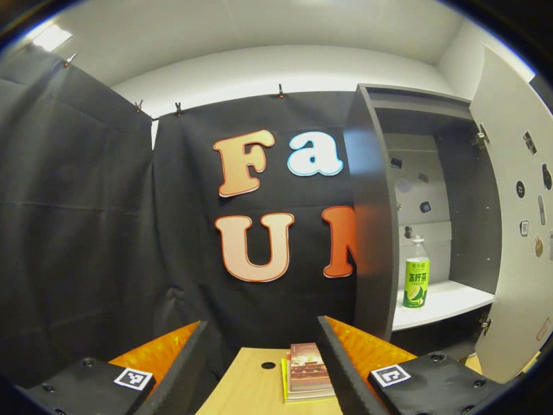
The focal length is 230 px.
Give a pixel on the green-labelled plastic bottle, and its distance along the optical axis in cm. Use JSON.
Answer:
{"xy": [416, 275], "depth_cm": 43.3}

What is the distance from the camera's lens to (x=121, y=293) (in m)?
0.556

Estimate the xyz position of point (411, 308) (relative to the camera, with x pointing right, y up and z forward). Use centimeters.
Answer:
(35.6, -28.2, 43.3)

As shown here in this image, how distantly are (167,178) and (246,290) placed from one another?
66.9 centimetres

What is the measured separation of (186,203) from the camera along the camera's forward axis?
0.919 meters

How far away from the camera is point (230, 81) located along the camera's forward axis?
1.262m

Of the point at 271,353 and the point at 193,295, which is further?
the point at 193,295

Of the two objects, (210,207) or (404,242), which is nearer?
(404,242)

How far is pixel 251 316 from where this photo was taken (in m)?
0.816

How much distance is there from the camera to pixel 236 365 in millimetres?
599

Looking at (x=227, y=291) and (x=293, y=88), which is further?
(x=293, y=88)

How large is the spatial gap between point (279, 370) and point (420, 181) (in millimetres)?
915

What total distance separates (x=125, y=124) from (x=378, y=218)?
3.381ft

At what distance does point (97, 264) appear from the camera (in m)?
0.493

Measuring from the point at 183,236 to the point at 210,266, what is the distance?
0.609 feet

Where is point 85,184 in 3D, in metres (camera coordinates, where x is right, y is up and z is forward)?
(-0.602, 0.101, 0.503)

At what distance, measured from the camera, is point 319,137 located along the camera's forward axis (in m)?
0.940

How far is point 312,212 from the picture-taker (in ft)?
2.821
